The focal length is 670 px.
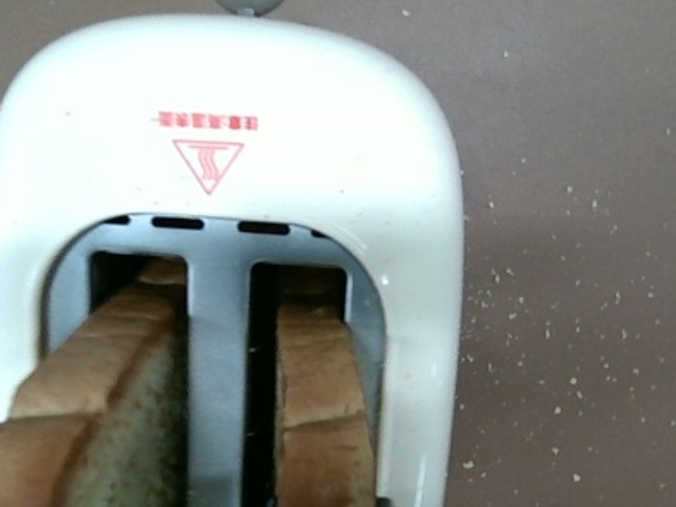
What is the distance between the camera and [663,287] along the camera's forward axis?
326 millimetres

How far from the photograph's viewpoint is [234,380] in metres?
0.179

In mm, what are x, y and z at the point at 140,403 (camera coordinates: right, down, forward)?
(-46, 35, 155)

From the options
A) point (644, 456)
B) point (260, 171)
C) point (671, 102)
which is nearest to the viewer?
point (260, 171)

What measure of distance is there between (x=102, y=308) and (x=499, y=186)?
207 millimetres

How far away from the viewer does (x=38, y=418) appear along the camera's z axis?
0.137 m

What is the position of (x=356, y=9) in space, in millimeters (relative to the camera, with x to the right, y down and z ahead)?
(9, -114, 316)

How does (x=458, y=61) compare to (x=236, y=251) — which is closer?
(x=236, y=251)

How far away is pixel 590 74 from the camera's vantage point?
0.314 metres

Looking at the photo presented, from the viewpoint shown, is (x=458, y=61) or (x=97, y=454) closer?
(x=97, y=454)

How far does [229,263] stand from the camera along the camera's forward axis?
0.174 metres

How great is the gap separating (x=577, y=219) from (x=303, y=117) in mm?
204

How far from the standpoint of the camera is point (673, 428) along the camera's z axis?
1.100 ft

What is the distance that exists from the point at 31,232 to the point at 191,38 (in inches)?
2.48

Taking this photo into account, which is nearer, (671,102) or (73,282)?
(73,282)

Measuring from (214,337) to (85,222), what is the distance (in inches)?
1.71

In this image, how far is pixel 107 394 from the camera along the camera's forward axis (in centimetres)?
14.4

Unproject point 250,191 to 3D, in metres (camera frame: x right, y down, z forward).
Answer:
(-0.022, -0.015, 0.167)

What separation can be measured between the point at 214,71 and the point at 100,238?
52 mm

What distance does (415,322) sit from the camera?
171 millimetres

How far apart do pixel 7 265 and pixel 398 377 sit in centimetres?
10.4

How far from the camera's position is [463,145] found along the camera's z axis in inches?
12.69

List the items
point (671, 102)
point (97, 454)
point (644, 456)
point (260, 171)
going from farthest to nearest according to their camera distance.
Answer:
point (644, 456)
point (671, 102)
point (260, 171)
point (97, 454)
